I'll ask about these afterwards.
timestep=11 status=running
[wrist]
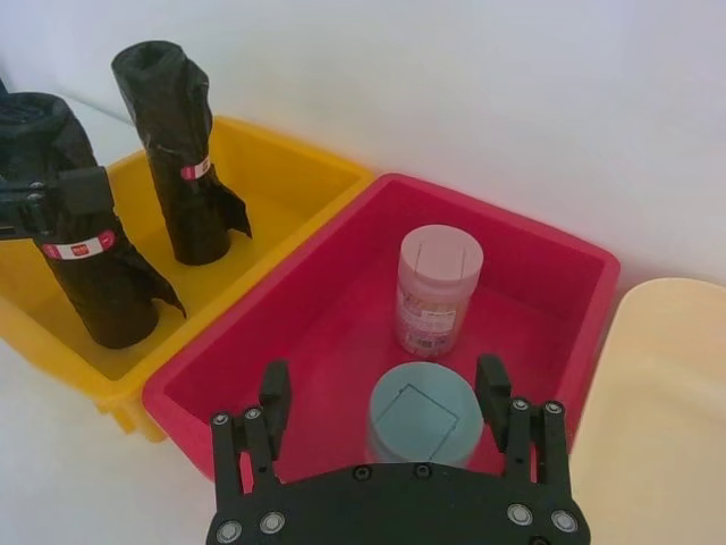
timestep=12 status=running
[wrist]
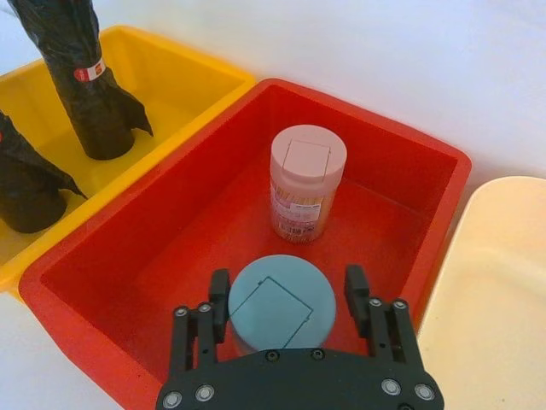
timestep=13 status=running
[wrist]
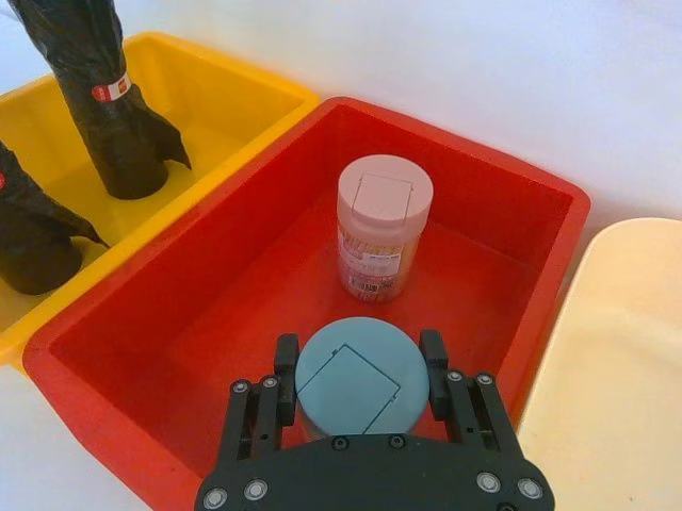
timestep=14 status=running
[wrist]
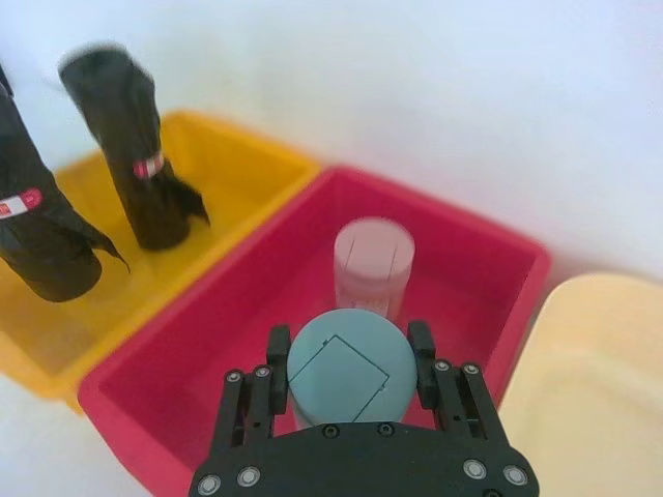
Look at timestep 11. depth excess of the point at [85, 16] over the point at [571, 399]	255mm.
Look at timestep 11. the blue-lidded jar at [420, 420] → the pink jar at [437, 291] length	89mm.
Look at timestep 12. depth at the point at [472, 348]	226mm.
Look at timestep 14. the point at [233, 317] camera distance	285mm.
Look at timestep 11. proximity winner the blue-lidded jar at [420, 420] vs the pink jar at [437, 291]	The blue-lidded jar.
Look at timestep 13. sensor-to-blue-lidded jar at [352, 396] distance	141mm.
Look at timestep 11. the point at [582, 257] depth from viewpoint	293mm.
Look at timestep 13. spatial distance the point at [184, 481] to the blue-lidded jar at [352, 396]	64mm.
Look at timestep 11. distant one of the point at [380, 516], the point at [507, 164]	The point at [507, 164].
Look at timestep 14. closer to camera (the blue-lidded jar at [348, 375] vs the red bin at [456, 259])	The blue-lidded jar.
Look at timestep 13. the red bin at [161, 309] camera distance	221mm.
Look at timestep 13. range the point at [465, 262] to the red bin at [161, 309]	192mm.
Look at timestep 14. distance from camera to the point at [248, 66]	343mm.
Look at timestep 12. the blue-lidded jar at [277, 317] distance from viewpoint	153mm.
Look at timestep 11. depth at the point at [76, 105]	546mm.
